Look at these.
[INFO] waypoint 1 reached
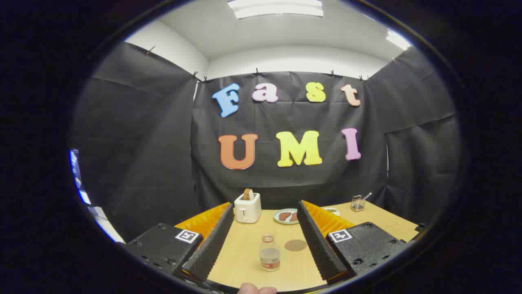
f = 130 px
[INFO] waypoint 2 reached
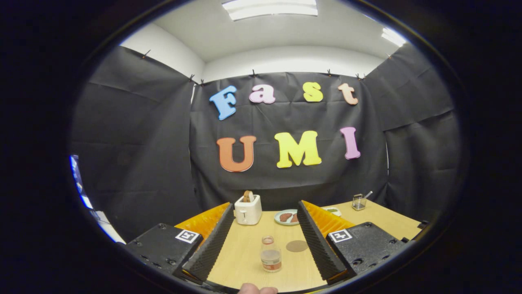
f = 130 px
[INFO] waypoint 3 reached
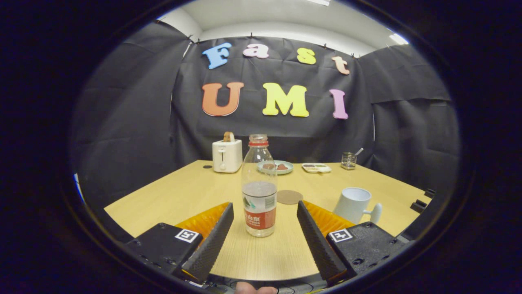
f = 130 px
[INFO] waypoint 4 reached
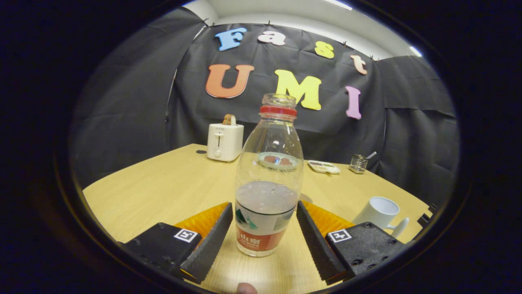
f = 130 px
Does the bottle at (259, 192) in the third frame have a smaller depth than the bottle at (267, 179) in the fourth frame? Nope
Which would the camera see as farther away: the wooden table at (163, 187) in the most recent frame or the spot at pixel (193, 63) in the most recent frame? The spot at pixel (193, 63) in the most recent frame
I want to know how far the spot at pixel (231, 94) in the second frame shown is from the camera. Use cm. Around 111.0 centimetres
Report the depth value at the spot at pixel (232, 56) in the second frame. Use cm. Around 149.1 centimetres
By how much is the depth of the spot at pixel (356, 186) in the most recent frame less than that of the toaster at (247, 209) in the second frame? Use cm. 23.2 centimetres
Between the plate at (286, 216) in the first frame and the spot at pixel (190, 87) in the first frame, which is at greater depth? The spot at pixel (190, 87) in the first frame
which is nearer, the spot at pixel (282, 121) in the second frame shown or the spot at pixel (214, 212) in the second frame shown The spot at pixel (214, 212) in the second frame shown
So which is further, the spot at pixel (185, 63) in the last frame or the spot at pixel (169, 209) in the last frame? The spot at pixel (185, 63) in the last frame
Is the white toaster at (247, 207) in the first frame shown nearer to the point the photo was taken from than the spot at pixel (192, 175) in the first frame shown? Yep
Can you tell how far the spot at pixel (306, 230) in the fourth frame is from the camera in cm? Around 9.7 centimetres
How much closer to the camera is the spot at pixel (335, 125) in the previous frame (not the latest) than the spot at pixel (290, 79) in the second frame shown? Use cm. 14.9 centimetres
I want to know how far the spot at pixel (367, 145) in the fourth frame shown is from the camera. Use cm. Around 84.9 centimetres
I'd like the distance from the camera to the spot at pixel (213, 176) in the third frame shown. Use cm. Around 59.7 centimetres
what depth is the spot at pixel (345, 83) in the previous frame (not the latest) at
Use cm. Around 89.0 centimetres
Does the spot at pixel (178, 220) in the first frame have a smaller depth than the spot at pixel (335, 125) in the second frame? Yep
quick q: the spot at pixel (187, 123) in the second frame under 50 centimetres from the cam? Nope
